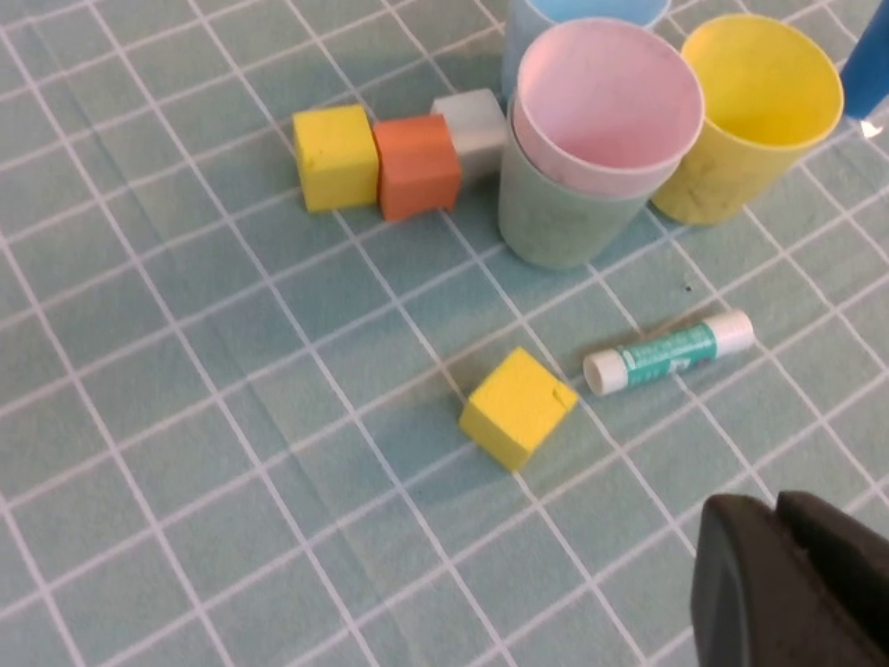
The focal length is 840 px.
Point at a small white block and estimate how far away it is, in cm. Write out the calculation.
Pixel: (470, 121)
Edges: (458, 93), (494, 171)
Apparent span = sqrt((494 - 458)^2 + (171 - 93)^2) = 86 px
True span ≈ 4.3 cm
Depth = focal length * true span / apparent span = 840 * 4.3 / 86 = 42.0 cm
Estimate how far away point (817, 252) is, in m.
0.46
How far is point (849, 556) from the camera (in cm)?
9.5
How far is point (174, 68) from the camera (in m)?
0.46
